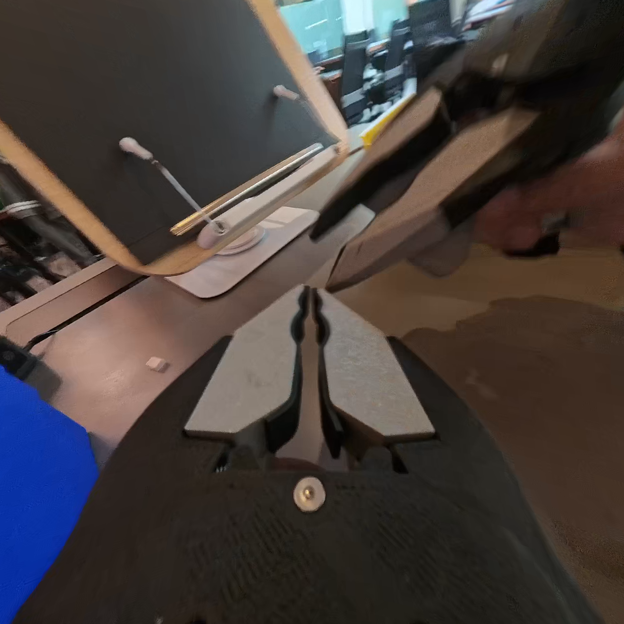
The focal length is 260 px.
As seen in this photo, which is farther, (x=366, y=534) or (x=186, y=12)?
(x=186, y=12)

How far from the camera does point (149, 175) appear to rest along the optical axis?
0.21 m

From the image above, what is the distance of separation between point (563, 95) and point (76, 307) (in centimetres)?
52.0

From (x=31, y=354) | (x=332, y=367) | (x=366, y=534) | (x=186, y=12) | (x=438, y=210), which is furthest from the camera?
(x=31, y=354)

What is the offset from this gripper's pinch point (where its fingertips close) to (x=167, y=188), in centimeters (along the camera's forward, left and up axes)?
(6.8, 12.2, 8.9)

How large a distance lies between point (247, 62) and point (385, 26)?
6.98 meters

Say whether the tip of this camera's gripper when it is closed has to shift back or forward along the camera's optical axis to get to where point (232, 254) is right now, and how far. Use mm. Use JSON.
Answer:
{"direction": "forward", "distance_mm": 225}

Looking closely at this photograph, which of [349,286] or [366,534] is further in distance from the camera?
[349,286]

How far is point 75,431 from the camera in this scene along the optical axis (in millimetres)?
200

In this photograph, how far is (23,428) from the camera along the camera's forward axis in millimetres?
146

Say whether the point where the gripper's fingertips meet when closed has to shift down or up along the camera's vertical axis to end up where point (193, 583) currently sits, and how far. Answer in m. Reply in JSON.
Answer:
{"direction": "down", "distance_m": 0.056}

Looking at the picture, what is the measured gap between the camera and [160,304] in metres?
0.34

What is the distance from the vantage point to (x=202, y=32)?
258mm

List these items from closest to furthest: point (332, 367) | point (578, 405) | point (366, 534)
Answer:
1. point (366, 534)
2. point (332, 367)
3. point (578, 405)

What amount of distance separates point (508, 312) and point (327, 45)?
690.9 centimetres

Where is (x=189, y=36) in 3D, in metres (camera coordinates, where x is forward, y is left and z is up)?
(0.250, 0.117, 0.263)

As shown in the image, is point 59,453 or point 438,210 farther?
point 59,453

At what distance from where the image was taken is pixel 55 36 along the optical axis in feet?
0.63

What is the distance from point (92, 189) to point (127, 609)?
24.5 centimetres

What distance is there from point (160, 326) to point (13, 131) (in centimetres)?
18.8

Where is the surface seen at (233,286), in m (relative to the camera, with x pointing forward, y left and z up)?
(0.321, 0.097, 0.032)

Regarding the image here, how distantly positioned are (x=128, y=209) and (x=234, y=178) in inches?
3.88

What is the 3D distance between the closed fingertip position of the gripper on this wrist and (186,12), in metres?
0.32

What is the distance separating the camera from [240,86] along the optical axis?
0.898ft

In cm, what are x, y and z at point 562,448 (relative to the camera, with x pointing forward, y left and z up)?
(14.1, -13.5, -7.3)

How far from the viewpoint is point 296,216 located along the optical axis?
0.42 m

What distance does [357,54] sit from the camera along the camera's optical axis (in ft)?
7.18
